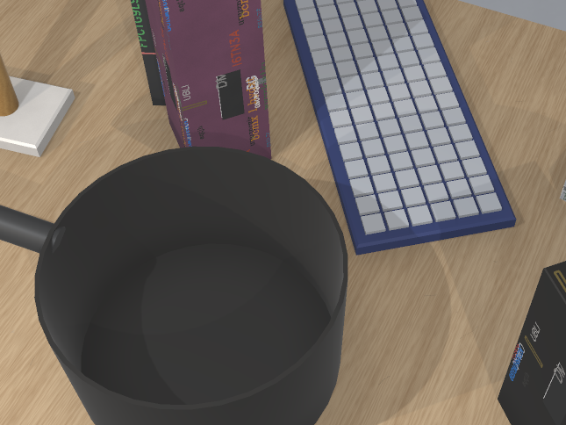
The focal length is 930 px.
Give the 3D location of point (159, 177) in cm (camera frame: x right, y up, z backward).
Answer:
(-8.9, 2.5, -66.8)

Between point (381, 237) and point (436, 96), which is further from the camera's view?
point (436, 96)

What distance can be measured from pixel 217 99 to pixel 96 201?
0.130 metres

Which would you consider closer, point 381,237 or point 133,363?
point 133,363

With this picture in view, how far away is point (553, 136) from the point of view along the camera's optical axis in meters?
0.800

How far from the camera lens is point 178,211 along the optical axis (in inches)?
27.65

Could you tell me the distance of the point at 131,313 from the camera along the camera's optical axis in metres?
0.703

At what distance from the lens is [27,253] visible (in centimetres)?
74.5

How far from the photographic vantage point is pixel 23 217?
0.618 metres

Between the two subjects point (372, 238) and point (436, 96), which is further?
point (436, 96)

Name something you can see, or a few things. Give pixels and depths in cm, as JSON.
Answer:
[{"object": "pot", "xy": [189, 304], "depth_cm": 70.6}, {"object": "keyboard", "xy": [393, 118], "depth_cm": 79.9}]

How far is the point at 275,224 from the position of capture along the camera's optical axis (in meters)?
0.696

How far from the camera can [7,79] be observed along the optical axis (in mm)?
793

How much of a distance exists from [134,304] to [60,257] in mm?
96

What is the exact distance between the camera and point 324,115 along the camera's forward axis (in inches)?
31.65

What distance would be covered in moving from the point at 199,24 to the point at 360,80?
214mm

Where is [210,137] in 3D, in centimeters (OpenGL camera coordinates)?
(-5.8, 6.0, -74.4)

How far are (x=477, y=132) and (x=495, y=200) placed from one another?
76 mm
